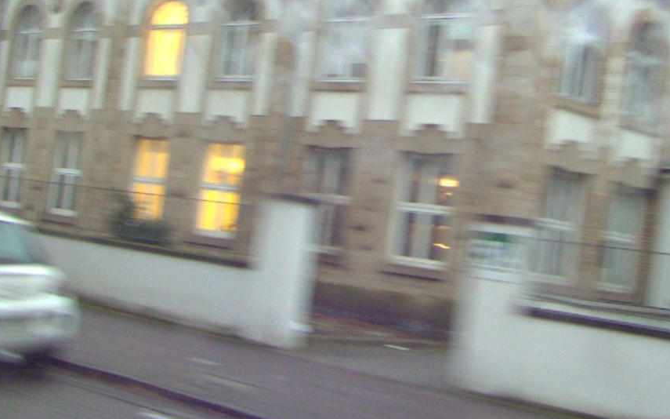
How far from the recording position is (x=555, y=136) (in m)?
15.6

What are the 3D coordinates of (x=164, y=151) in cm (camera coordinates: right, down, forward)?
(-452, -147, 2075)

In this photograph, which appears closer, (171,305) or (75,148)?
(171,305)

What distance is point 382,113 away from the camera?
1659 centimetres

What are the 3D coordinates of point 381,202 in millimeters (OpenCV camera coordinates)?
(990, -135, 16372)

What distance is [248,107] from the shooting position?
18579mm

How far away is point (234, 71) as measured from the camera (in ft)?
68.6

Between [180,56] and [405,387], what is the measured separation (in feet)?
44.5

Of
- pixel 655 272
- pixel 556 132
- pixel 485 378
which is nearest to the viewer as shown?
pixel 485 378

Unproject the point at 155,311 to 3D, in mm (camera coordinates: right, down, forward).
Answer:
(-2598, 1426, 11204)

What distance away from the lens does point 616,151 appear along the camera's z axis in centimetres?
1640

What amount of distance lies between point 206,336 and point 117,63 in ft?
40.8

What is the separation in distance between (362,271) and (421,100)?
12.1ft

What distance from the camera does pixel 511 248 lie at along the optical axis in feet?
27.6

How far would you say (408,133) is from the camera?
16.3 m

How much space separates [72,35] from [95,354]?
16159mm

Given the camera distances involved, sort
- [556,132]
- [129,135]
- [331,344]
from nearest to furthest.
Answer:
[331,344]
[556,132]
[129,135]

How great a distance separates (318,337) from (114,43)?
517 inches

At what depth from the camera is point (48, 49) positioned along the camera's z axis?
22.6 meters

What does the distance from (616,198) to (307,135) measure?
695 centimetres

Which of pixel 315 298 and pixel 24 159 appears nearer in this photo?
pixel 315 298

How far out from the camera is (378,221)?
53.6 feet
